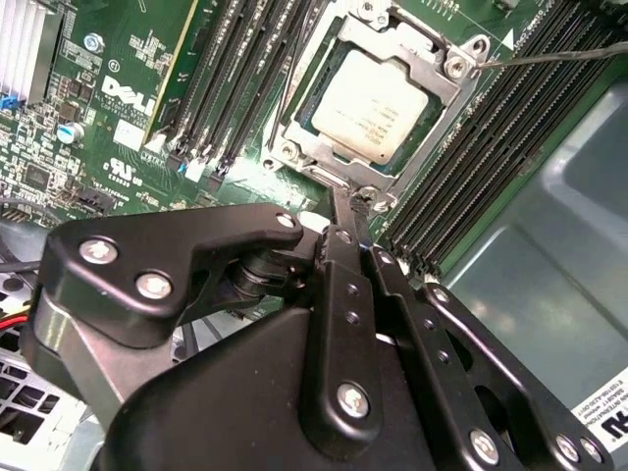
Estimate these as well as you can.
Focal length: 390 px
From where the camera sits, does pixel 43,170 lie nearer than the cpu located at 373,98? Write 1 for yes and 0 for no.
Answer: 0
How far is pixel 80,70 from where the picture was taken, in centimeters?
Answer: 17.7 cm.
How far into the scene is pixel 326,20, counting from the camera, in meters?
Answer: Roughly 0.165 m.
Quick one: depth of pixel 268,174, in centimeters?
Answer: 19.8 cm from the camera.
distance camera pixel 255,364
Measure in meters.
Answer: Depth: 0.069 m.
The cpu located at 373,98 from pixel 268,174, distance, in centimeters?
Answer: It's about 6.3 cm.
